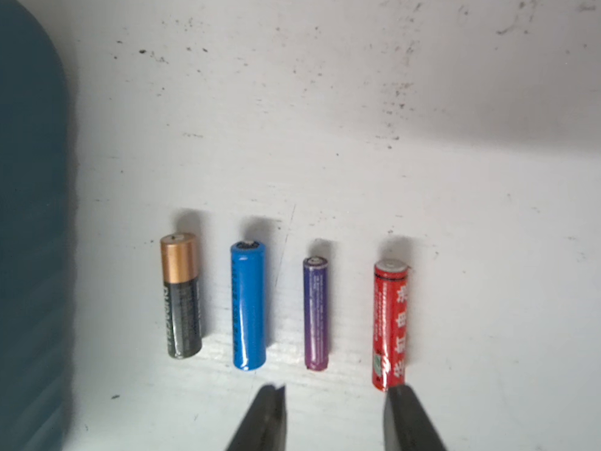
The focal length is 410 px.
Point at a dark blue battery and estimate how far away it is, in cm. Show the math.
Location: (249, 297)
Edges: (248, 241), (248, 370)
Size in the image = 370 - 241 = 129 px
Actual size ≈ 5.0 cm
Depth = focal length * actual size / size in the image = 410 * 5.0 / 129 = 15.9 cm
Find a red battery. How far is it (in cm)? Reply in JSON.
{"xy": [391, 272], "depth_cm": 15.4}
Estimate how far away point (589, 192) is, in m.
0.151
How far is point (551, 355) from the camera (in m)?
0.163
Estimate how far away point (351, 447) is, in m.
0.182
